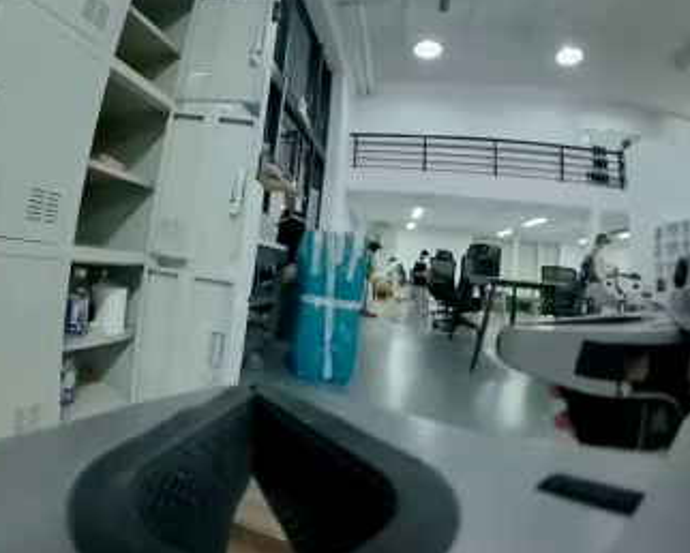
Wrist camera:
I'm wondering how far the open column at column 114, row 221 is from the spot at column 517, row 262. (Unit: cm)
The spot at column 517, row 262 and the open column at column 114, row 221 sit about 682 centimeters from each other.

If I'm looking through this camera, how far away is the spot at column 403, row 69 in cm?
The estimated depth of the spot at column 403, row 69 from the camera is 614 centimeters.

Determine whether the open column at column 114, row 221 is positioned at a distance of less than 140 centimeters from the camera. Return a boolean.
True

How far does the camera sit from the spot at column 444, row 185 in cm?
From the viewpoint of this photo, the spot at column 444, row 185 is 648 centimeters away.

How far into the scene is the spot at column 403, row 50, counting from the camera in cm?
The spot at column 403, row 50 sits 556 centimeters from the camera.

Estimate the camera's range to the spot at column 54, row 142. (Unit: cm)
The estimated depth of the spot at column 54, row 142 from the camera is 41 centimeters.

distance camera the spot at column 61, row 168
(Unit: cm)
By my estimate, the spot at column 61, row 168 is 44 centimeters from the camera.

